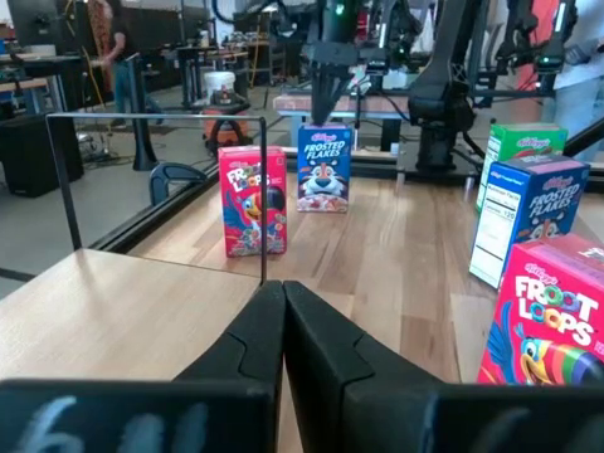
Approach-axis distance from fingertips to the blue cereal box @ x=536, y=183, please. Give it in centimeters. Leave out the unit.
24

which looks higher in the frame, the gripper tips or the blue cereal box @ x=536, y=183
the blue cereal box @ x=536, y=183

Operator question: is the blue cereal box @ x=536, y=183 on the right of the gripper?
yes

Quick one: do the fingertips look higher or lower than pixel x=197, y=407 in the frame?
higher

